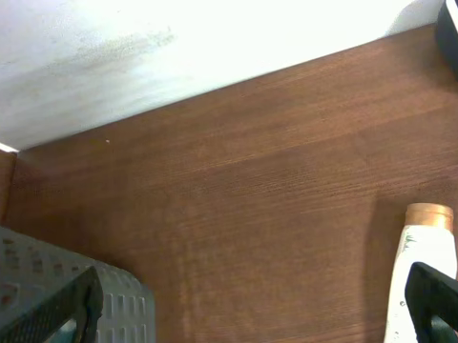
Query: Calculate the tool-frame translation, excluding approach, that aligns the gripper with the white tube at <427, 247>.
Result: 18.5 centimetres right / 14.5 centimetres down
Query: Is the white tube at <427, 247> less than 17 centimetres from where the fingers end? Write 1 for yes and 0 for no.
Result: 0
